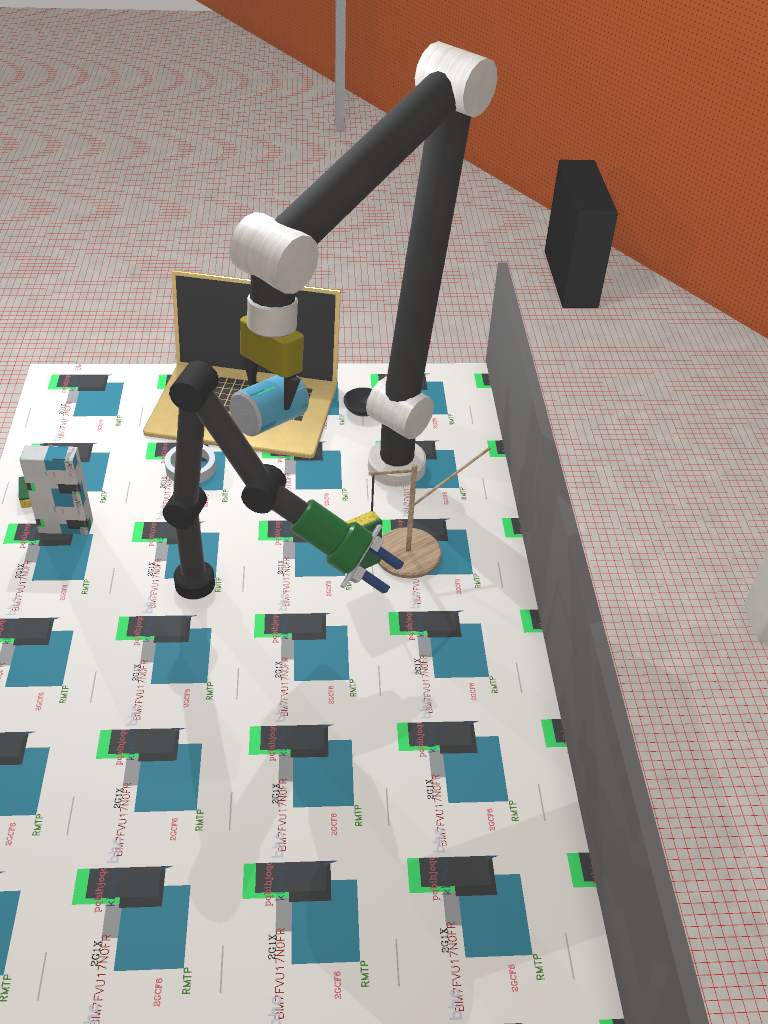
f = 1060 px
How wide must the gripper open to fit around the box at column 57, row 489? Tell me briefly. I'd put it at 0.1 meters.
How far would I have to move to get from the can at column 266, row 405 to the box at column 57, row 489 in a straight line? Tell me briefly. Around 0.5 meters, point to point.
